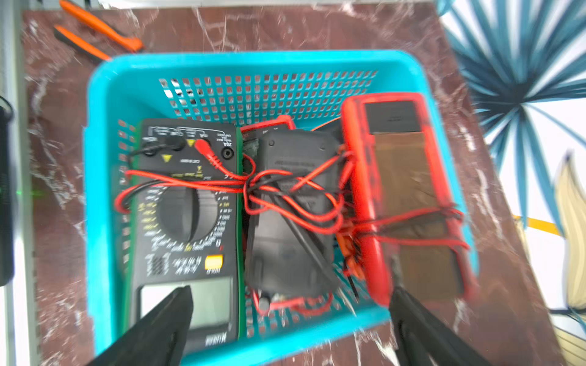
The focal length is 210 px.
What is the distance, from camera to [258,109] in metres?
0.272

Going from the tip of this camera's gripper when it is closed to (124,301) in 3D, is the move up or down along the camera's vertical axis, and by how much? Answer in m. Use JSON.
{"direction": "down", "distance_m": 0.037}

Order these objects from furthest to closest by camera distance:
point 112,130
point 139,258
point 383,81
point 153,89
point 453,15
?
point 453,15 → point 383,81 → point 153,89 → point 112,130 → point 139,258

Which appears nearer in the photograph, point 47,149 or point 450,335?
point 450,335

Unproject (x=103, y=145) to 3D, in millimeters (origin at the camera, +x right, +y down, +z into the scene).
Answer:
(-154, -27, 171)

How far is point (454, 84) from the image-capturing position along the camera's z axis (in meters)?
0.404

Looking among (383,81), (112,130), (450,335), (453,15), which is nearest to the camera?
(450,335)

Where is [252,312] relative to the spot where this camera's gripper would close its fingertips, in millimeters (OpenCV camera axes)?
(-34, 67, 101)

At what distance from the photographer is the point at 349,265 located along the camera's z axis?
20.1 centimetres

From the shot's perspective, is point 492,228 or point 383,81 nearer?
point 383,81

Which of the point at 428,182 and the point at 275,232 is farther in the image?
the point at 428,182

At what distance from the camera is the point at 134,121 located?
0.211 metres

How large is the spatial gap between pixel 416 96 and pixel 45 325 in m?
0.460

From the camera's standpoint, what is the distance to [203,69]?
205 millimetres

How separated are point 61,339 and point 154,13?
41.1cm

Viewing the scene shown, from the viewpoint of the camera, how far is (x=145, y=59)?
0.191 metres

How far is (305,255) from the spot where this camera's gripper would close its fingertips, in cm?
5.5

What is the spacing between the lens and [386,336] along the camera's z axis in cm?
29.3

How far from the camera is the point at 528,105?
0.353 meters

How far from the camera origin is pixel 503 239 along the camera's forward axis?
14.25 inches

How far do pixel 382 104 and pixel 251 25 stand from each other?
265 mm

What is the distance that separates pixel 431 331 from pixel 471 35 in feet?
1.851

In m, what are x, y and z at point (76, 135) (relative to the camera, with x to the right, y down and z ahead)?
(-0.271, -0.053, 0.263)

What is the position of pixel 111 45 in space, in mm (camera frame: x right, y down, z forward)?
(-249, -178, 290)

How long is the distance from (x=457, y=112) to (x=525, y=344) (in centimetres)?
37.9

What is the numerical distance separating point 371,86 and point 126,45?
33.8 centimetres

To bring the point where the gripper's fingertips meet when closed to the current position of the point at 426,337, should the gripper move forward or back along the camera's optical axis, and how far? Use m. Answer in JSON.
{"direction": "back", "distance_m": 0.024}
